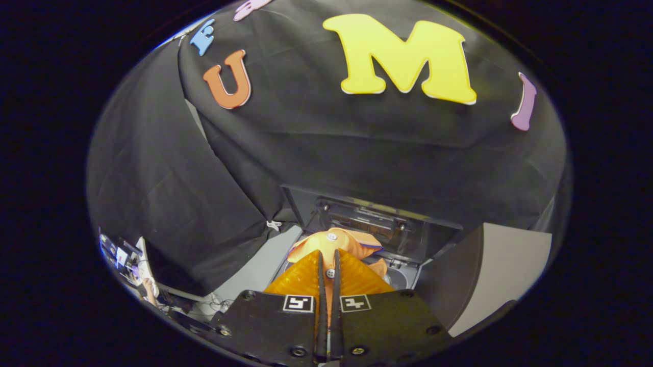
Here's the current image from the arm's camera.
What depth would a depth sensor at the camera report for the washing machine located at (403, 278)?
Answer: about 32.5 centimetres
What's the distance from my viewpoint to point (344, 85)?
Answer: about 37.2 centimetres
More than 50 centimetres between the camera and point (230, 216)?
Answer: yes
Please compute the straight-line distance between point (233, 152) and the washing machine located at (403, 278).
Answer: about 107.6 centimetres
